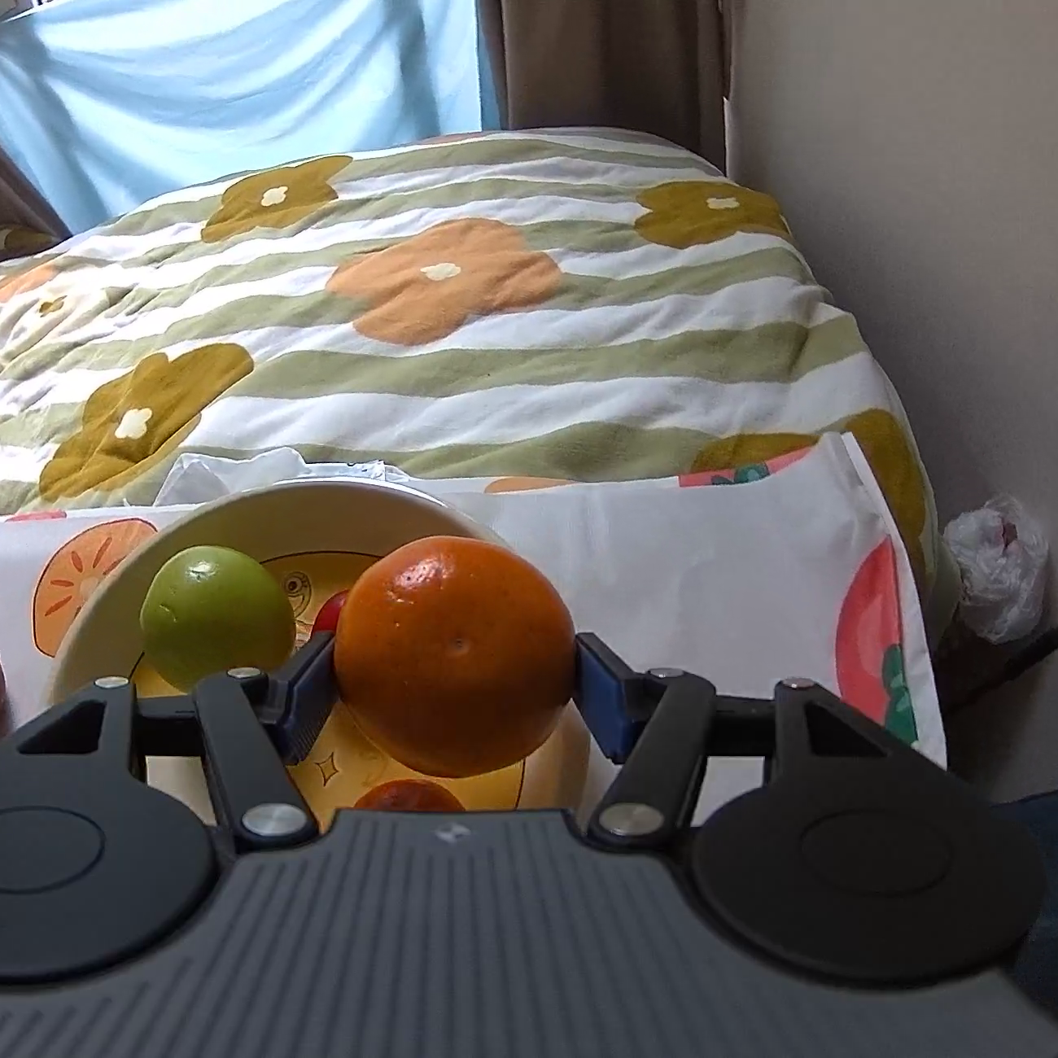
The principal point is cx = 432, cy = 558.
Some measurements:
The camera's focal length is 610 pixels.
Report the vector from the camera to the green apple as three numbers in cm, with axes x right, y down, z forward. (-7.9, 3.8, 19.2)
